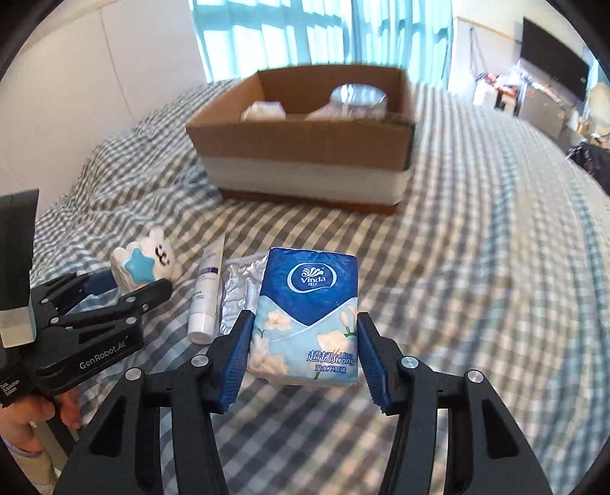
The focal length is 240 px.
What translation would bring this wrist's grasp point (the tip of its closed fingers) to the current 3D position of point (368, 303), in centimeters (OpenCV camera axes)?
(5.0, 0.2, 5.3)

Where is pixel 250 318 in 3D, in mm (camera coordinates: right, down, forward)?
(-26, 30, 107)

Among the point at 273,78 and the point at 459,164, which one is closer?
the point at 459,164

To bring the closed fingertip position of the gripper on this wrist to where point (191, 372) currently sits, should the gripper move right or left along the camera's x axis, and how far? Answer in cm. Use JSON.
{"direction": "left", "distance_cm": 4.1}

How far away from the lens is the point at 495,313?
134 millimetres

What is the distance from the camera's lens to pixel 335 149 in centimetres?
17.5

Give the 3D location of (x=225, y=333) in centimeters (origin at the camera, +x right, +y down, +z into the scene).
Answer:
(-5.8, 5.6, 15.8)

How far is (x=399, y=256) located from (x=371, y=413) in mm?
133

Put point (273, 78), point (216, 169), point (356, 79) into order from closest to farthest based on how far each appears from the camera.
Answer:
point (216, 169) < point (356, 79) < point (273, 78)

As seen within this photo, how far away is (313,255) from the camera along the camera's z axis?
0.132 meters

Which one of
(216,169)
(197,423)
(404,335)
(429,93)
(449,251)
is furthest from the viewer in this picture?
(429,93)

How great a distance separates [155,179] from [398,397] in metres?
0.397

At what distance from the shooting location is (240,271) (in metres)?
0.203

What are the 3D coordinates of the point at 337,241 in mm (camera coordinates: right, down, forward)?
(31, -14, 216)

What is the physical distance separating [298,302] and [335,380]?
0.042 m

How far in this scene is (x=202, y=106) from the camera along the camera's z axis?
47.7 centimetres

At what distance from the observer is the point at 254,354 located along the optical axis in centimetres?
10.0

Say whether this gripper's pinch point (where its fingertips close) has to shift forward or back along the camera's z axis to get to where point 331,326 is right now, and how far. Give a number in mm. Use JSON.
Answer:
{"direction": "back", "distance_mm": 22}

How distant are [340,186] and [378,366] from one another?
171 millimetres

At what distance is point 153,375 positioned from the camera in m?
0.066

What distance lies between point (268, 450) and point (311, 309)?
0.319 feet

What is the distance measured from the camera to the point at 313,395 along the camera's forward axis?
0.133m

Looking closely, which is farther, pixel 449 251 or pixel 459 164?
pixel 459 164

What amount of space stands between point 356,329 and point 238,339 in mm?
55

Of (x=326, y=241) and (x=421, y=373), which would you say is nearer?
(x=421, y=373)

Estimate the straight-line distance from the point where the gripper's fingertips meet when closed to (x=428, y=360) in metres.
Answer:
0.097

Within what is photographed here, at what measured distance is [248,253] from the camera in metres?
0.220
